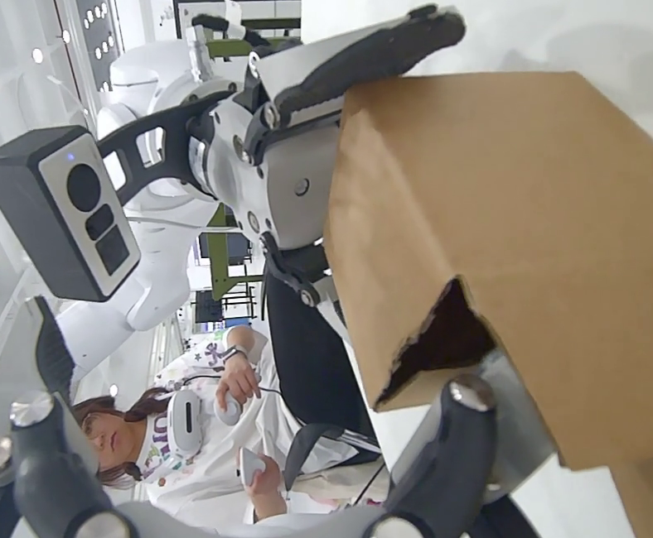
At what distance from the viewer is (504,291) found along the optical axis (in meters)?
0.084

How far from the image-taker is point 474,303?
82 mm

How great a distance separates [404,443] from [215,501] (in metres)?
0.711

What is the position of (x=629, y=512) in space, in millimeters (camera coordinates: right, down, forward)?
(99, 79, 133)

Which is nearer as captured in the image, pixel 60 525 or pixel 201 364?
pixel 60 525

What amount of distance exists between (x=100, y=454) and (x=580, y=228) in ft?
3.453

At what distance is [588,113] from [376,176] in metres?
0.067

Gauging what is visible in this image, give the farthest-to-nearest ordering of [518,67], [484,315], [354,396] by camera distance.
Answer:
[354,396], [518,67], [484,315]

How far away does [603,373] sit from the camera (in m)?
0.078

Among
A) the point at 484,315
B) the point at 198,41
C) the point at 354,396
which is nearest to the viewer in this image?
the point at 484,315

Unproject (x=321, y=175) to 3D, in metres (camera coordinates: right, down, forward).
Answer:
(-0.003, -0.043, 0.179)

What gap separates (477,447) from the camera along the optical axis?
0.072 meters

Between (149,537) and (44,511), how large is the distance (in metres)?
0.018

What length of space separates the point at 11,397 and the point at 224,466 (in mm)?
919

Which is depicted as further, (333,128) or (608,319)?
(333,128)

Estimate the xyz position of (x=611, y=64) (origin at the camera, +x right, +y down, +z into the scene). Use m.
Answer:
(0.088, -0.063, 0.127)

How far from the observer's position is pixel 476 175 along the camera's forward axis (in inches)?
3.98

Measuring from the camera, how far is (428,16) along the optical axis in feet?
0.364

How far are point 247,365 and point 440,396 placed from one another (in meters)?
0.871

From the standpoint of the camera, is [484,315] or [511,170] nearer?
[484,315]

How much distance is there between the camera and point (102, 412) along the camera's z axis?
89.4cm

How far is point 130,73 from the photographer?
0.873ft

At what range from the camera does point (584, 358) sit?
0.258ft
